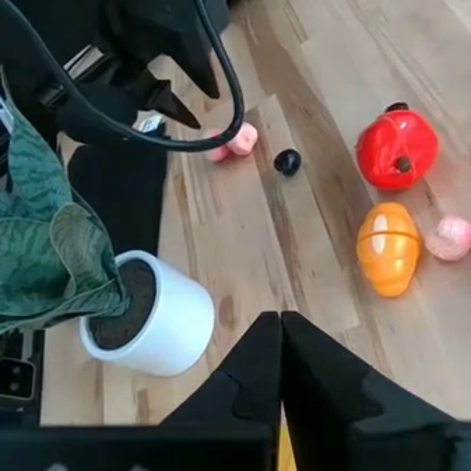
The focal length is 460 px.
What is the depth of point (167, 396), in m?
0.408
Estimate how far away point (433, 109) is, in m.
0.383
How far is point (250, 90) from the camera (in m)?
0.526
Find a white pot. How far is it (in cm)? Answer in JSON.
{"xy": [165, 350], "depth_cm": 37.6}
